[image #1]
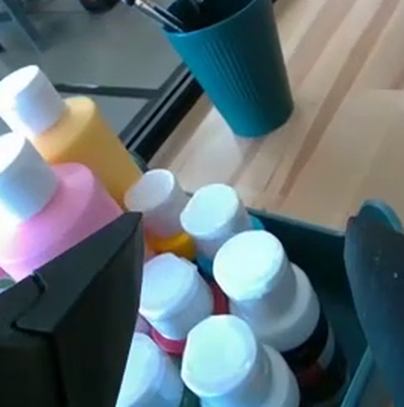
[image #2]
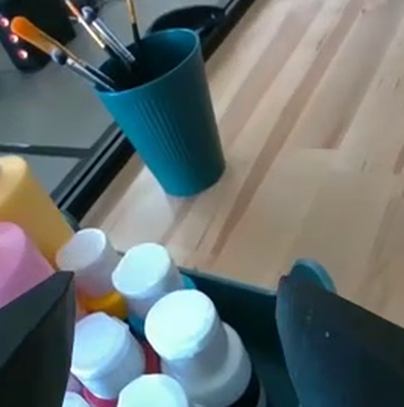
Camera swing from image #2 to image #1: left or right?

left

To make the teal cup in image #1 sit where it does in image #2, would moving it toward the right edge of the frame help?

no

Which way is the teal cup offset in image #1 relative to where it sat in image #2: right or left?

right

